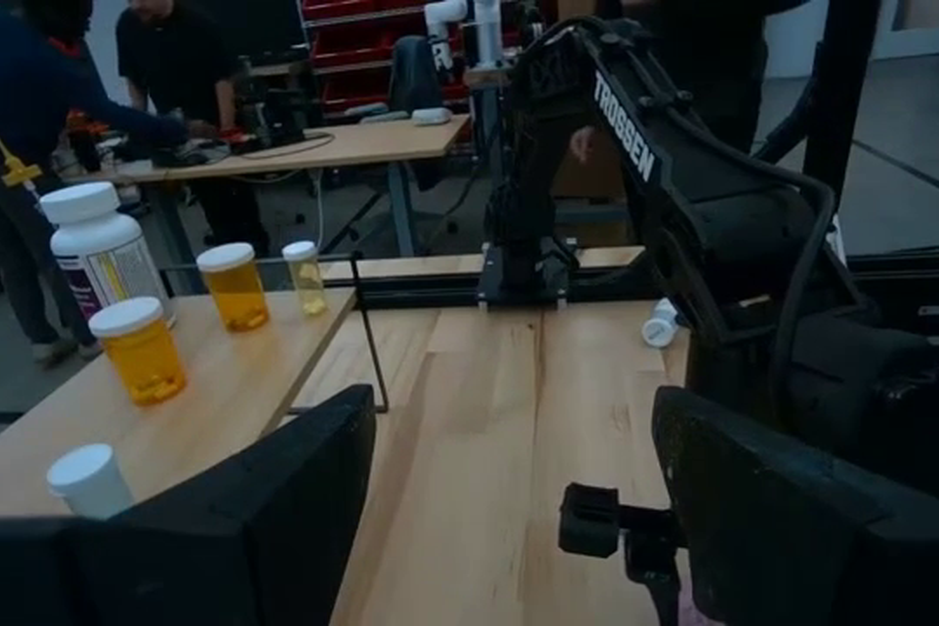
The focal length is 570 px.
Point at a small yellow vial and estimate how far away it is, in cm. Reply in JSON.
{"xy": [127, 324], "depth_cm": 37.3}
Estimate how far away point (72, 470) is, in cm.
25.2
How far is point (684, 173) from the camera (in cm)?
29.9
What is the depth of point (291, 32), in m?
4.328
